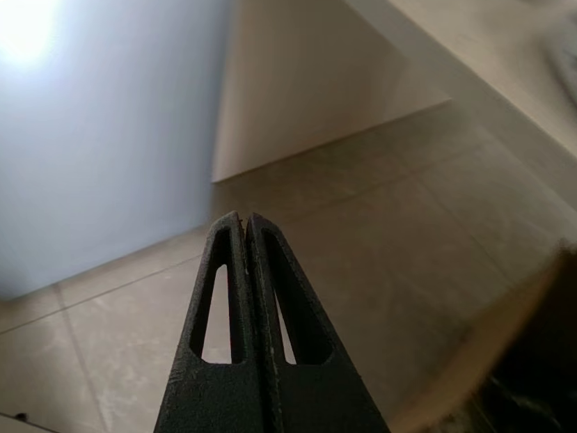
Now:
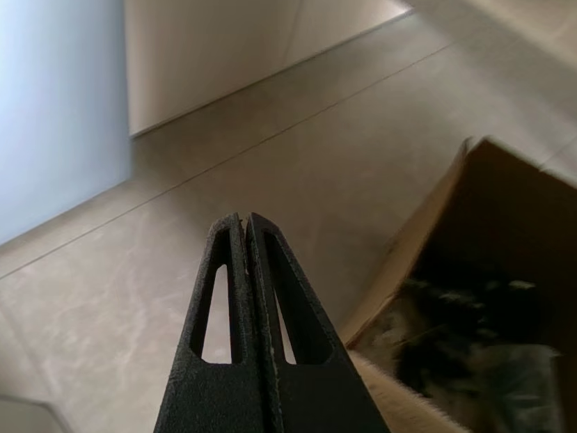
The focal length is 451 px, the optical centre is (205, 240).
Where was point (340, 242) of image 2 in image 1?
[409, 318]
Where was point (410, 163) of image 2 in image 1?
[497, 242]
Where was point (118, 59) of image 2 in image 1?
[212, 122]
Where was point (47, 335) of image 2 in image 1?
[108, 368]
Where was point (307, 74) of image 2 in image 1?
[398, 133]
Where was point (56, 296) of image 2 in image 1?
[120, 331]
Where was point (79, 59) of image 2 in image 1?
[176, 121]
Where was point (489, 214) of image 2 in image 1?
out of view
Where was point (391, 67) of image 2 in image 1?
[489, 134]
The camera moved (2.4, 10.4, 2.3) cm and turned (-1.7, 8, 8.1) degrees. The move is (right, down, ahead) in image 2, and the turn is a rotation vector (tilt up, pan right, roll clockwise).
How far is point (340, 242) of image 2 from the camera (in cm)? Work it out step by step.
Same point in image 1: (409, 318)
Lens distortion: small
Corrected for the turn = (409, 318) rotated by (1.7, -8, -8.1) degrees = (344, 277)
Disparity in y = 277 - 242 = 35 px
Pixels from centre = 277 - 240 = 37 px
Depth = (focal length * move down - pixels from centre * move ahead) / disparity = (451 * 10.4 - 37 * 2.3) / 35 = (4690.4 - 85.1) / 35 = 4605.3 / 35 = 131.6 cm
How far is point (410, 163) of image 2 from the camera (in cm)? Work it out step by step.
Same point in image 1: (497, 242)
Lens distortion: small
Corrected for the turn = (497, 242) rotated by (1.7, -8, -8.1) degrees = (412, 195)
Disparity in y = 195 - 163 = 32 px
Pixels from centre = 195 - 240 = -45 px
Depth = (focal length * move down - pixels from centre * move ahead) / disparity = (451 * 10.4 - (-45) * 2.3) / 32 = (4690.4 - (-103.5)) / 32 = 4793.9 / 32 = 149.8 cm
